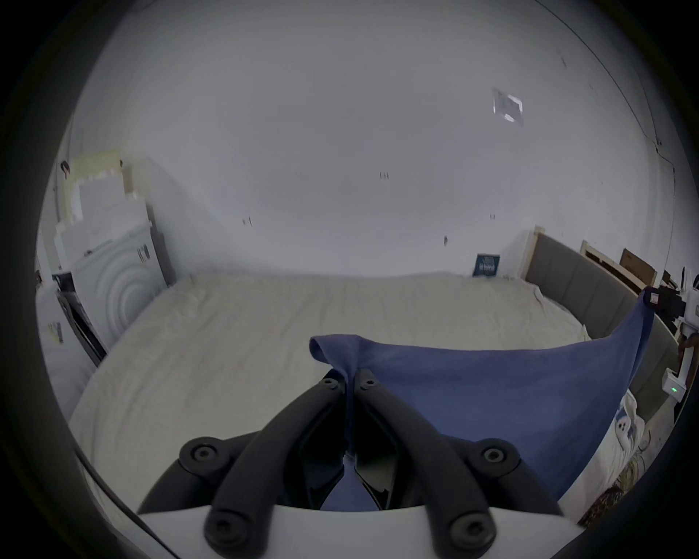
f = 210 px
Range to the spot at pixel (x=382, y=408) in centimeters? Around 7.1 centimeters.
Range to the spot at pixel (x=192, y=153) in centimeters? Around 69.9 centimeters.
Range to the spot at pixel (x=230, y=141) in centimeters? Around 69.9 centimeters.
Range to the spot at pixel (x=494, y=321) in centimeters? Around 64.6 centimeters.
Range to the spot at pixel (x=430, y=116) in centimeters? Around 66.8 centimeters.
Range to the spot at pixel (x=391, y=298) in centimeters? Around 79.8 centimeters.
